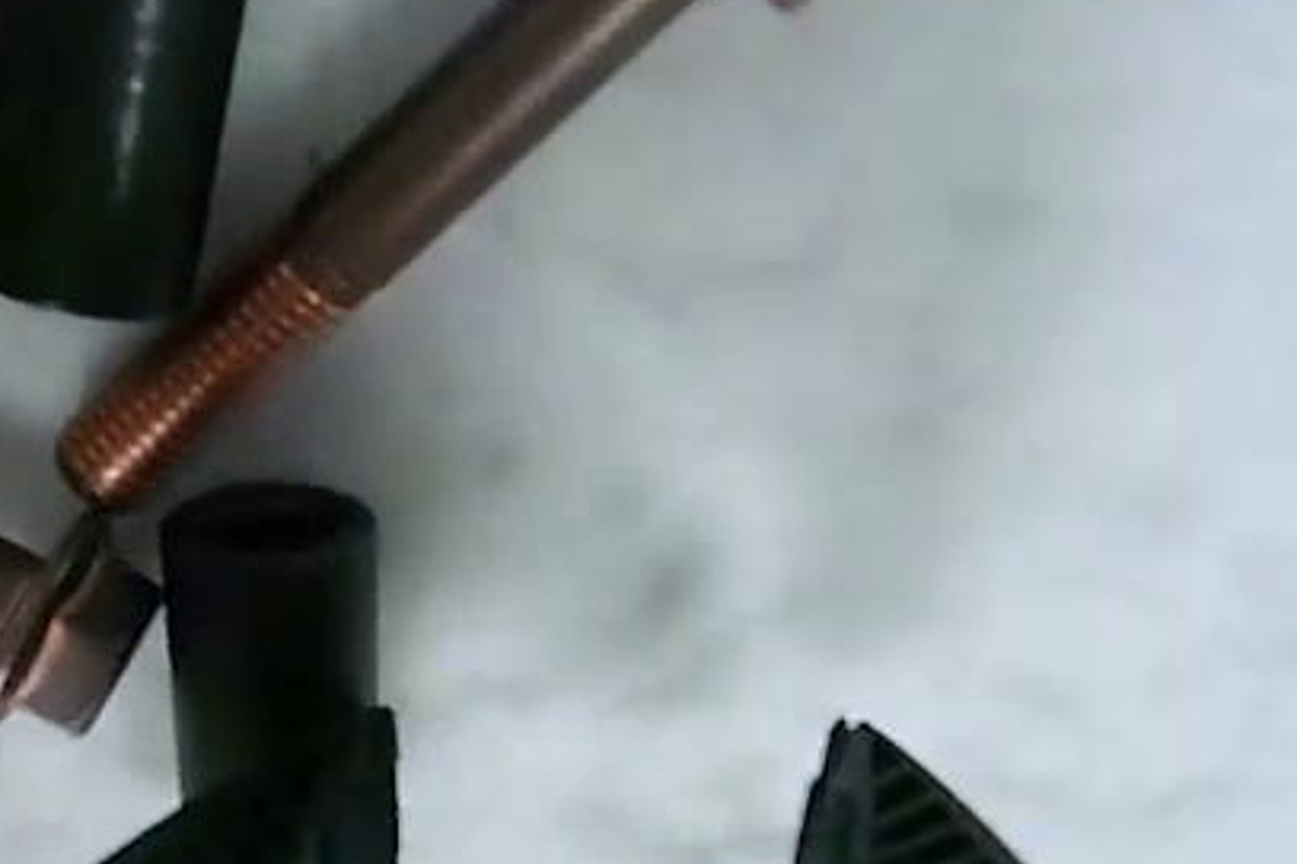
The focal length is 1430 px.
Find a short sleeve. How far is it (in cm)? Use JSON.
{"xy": [272, 623], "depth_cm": 11.4}
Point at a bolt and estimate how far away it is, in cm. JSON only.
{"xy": [470, 106], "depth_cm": 10.3}
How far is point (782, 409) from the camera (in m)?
0.123
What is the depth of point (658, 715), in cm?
13.4
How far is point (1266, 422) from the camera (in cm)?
12.4
